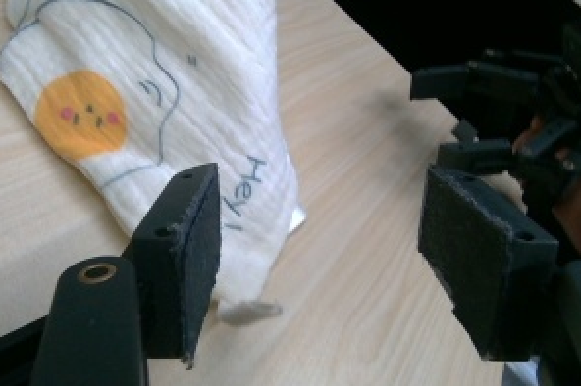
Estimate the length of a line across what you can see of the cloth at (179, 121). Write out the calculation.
Real size ≈ 9.0 cm
Endpoints: (42, 138), (278, 110)
Apparent size = √((278 - 42)² + (138 - 110)²) = 238 px
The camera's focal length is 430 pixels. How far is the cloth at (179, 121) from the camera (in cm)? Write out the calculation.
Depth = focal length · real size / apparent size = 430 · 9.0 / 238 = 16.3 cm
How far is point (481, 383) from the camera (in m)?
0.210
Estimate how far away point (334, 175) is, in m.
0.253
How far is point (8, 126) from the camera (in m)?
0.158
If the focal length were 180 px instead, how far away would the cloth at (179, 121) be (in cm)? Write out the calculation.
Depth = focal length · real size / apparent size = 180 · 9.0 / 238 = 6.8 cm
